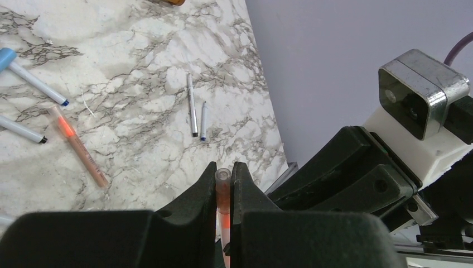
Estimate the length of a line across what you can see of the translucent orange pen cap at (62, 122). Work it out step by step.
Actual size ≈ 4.0 cm
Opposite edges: (52, 107), (72, 136)
Size in pixels = sqrt((72 - 52)^2 + (136 - 107)^2) = 35 px
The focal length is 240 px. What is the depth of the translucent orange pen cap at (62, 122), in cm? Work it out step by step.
Depth = focal length * actual size / size in pixels = 240 * 4.0 / 35 = 27.4 cm
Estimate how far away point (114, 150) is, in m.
0.344
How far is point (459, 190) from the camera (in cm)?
18.1
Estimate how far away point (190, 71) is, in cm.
50.0
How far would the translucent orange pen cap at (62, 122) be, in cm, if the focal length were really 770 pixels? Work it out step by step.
Depth = focal length * actual size / size in pixels = 770 * 4.0 / 35 = 88.0 cm
